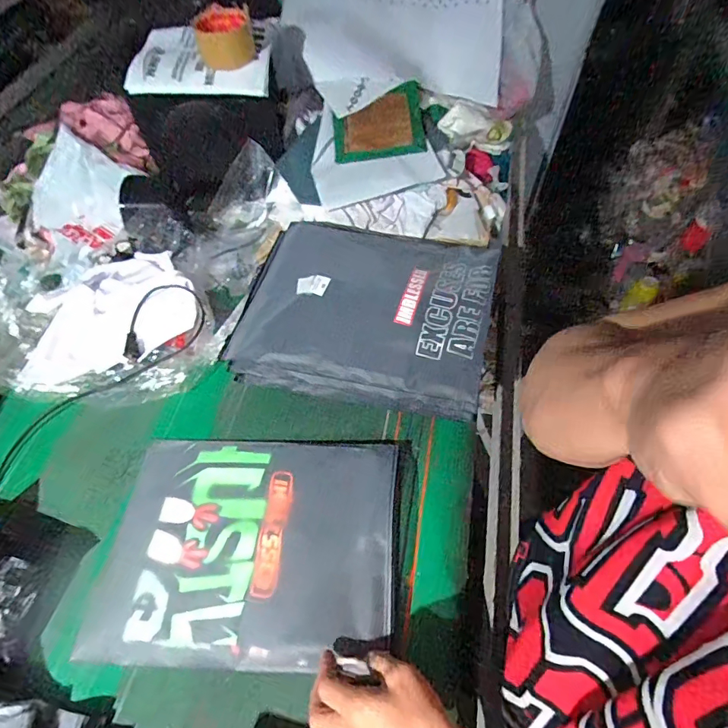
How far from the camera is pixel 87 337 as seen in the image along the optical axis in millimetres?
683

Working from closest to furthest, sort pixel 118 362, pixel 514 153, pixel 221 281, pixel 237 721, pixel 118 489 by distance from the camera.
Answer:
pixel 237 721 → pixel 118 489 → pixel 118 362 → pixel 221 281 → pixel 514 153

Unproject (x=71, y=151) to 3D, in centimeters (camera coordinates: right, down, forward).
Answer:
(-53.1, -38.5, 79.9)

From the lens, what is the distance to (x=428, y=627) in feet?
1.572

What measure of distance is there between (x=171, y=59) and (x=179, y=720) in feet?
2.938

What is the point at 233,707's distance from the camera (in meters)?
0.449

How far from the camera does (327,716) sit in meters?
0.392

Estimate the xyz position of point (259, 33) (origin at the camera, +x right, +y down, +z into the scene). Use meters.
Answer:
(-0.177, -0.559, 0.745)

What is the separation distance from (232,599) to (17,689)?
8.61 inches

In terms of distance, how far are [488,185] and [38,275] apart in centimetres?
81.3

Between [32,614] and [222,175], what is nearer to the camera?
[32,614]

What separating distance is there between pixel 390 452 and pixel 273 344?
0.661ft

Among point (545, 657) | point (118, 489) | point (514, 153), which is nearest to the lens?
point (545, 657)

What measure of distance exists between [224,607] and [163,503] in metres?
0.151

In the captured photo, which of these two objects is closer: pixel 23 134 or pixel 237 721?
pixel 237 721

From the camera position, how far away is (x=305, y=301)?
1.978 ft

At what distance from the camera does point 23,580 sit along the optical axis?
48.9 cm

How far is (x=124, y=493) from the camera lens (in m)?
0.575

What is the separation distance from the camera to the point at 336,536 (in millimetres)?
517

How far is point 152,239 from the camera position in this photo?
70.1cm

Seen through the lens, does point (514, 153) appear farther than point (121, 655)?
Yes

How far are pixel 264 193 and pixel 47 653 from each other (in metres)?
0.723

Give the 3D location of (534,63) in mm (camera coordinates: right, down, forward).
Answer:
(352, -619, 909)
